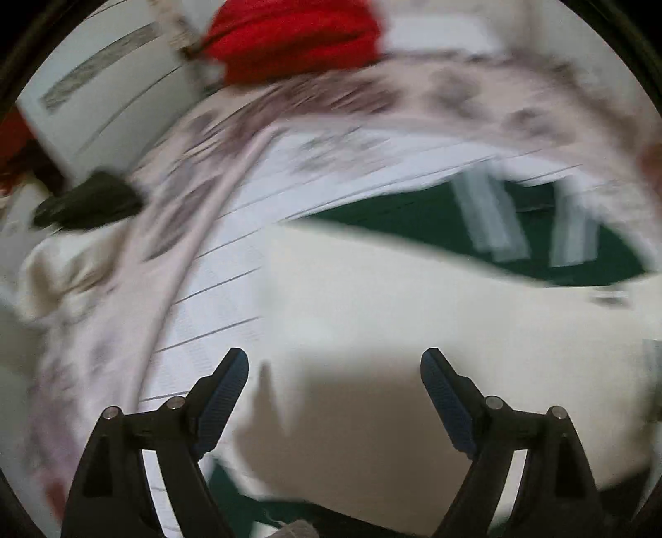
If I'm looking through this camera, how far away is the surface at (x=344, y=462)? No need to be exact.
Estimated at 0.20 metres.

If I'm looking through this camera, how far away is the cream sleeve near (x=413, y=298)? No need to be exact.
Estimated at 0.26 metres.

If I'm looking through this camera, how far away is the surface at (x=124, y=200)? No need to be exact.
Estimated at 0.41 metres.

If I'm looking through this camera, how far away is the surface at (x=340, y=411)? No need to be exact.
Estimated at 0.22 metres.

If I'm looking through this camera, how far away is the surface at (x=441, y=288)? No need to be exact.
Estimated at 0.26 metres.

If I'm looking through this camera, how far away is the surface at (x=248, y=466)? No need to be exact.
Estimated at 0.20 metres.

